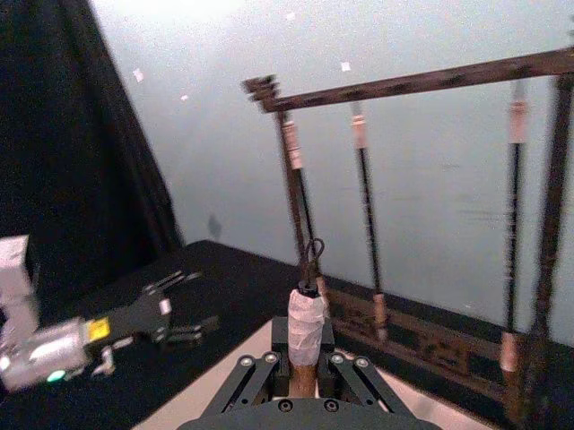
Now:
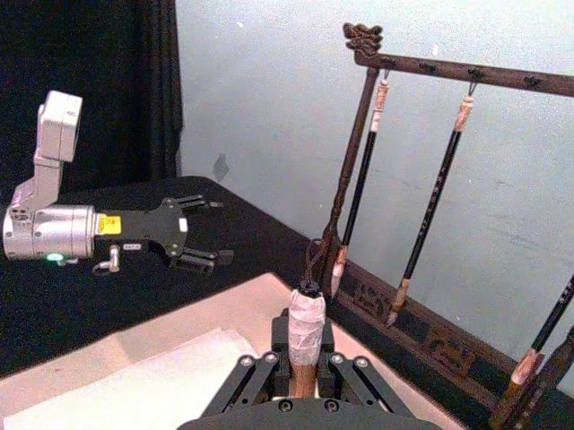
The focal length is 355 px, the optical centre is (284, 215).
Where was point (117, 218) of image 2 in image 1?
[105, 319]
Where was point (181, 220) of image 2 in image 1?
[163, 303]
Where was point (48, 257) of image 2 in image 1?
[51, 377]
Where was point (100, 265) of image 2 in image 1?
[95, 371]
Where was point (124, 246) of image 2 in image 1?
[115, 345]
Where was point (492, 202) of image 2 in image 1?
[450, 187]
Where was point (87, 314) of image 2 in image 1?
[111, 414]
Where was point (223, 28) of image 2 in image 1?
[173, 105]
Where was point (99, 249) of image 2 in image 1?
[95, 354]
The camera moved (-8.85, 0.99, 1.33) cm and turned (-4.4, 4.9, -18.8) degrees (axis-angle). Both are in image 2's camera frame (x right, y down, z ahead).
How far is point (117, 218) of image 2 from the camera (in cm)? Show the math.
Same point in image 1: (105, 319)
Lens distortion: small
Corrected for the turn = (105, 319) rotated by (4.4, -4.9, 18.8) degrees = (47, 225)
Parallax in x = 47 - 117 = -70 px
Pixels from centre = 47 - 284 = -237 px
Depth = (focal length * move right - pixels from centre * move ahead) / parallax = (355 * (-8.85) - (-237) * 1.33) / (-70) = (-3141.75 - (-315.21)) / (-70) = -2826.54 / (-70) = 40.4 cm
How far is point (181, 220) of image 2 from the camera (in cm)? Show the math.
Same point in image 1: (163, 303)
Lens distortion: small
Corrected for the turn = (163, 303) rotated by (4.4, -4.9, 18.8) degrees = (112, 228)
Parallax in x = 112 - 181 = -69 px
Pixels from centre = 112 - 284 = -172 px
Depth = (focal length * move right - pixels from centre * move ahead) / parallax = (355 * (-8.85) - (-172) * 1.33) / (-69) = (-3141.75 - (-228.76)) / (-69) = -2912.99 / (-69) = 42.2 cm
